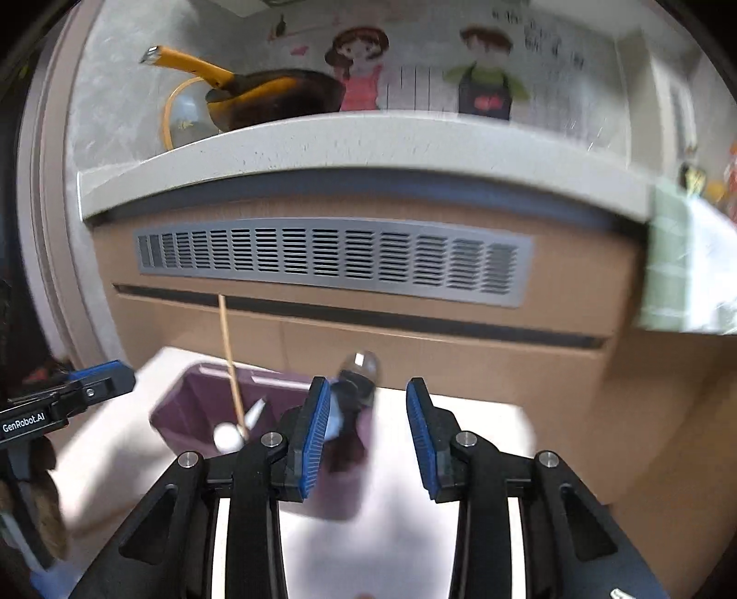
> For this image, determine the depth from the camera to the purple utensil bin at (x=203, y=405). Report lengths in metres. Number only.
0.24
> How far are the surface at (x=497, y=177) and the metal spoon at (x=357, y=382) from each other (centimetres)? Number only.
21
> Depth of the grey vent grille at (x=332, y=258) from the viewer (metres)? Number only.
0.30
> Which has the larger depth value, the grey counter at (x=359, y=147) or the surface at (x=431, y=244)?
surface at (x=431, y=244)
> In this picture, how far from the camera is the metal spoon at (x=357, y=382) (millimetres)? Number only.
201
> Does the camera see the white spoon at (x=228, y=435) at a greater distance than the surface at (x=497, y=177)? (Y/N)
N.
